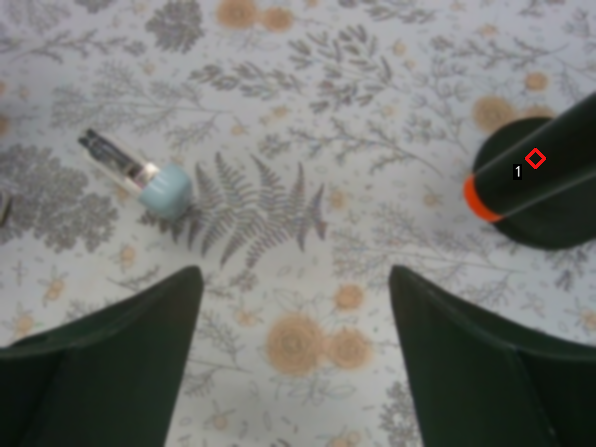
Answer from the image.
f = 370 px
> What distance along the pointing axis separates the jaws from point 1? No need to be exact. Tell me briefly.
3 inches from the fingertips.
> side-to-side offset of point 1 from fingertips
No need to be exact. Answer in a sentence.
It's 5 inches right.
